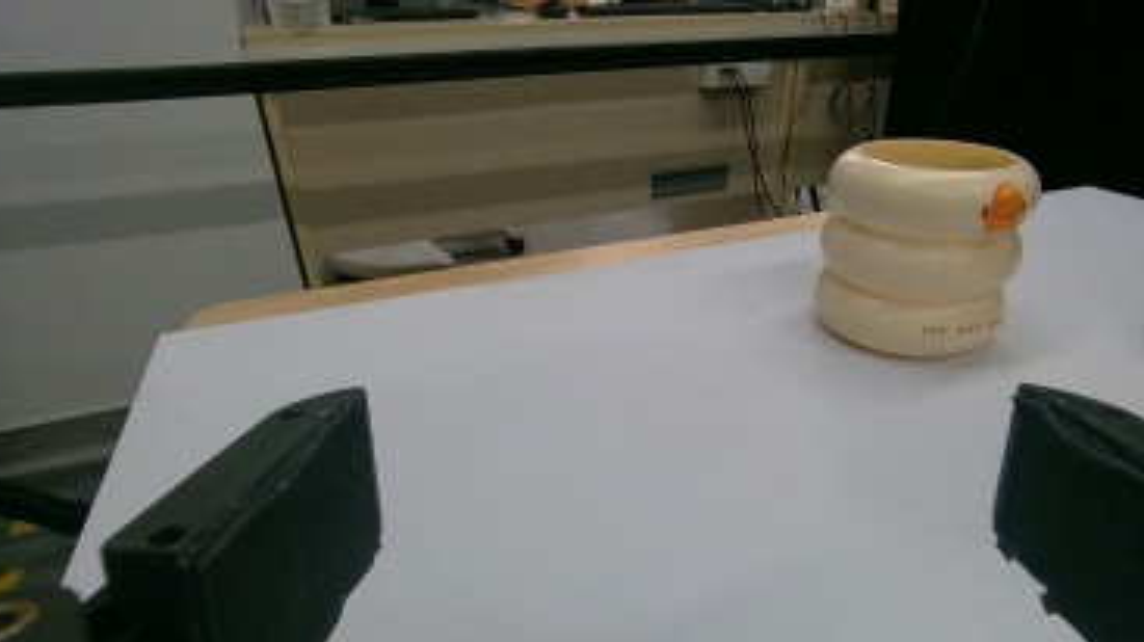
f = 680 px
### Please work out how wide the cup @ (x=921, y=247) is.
Approximately 10.1cm.

